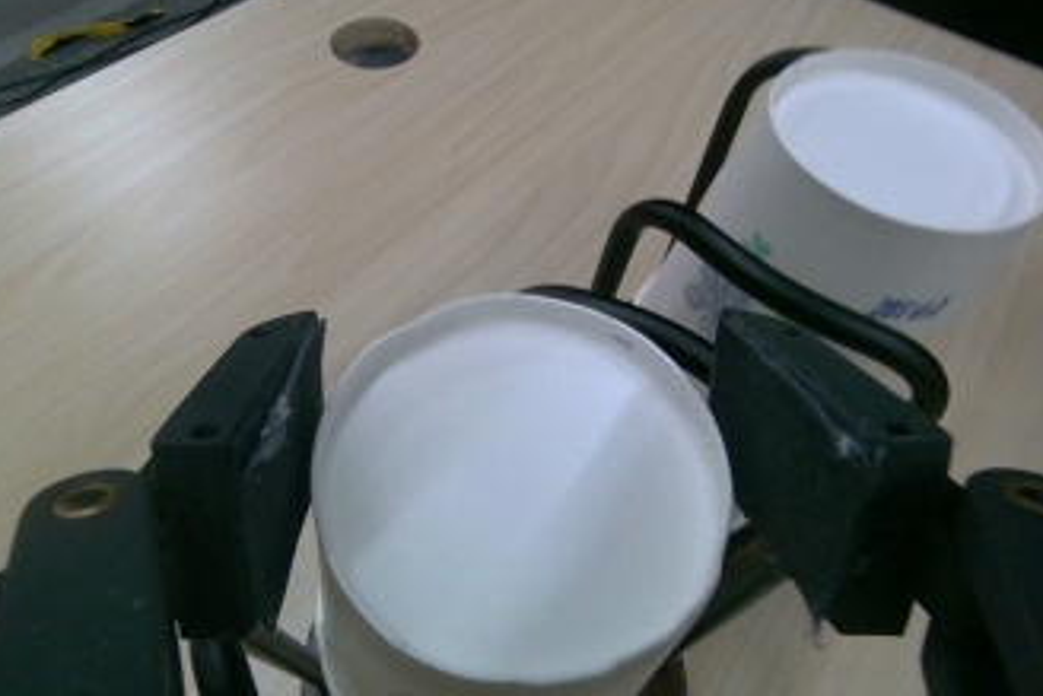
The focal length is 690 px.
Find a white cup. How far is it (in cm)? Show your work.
Pixel: (885, 185)
Edges: (768, 102), (1001, 257)
Span in the image = √((1001 - 768)² + (257 - 102)²) = 280 px
Actual span ≈ 5.0 cm
Distance = focal length × actual span / span in the image = 690 × 5.0 / 280 = 12.3 cm
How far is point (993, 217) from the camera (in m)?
0.119
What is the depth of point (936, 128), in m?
0.136
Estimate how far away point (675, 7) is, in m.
0.417
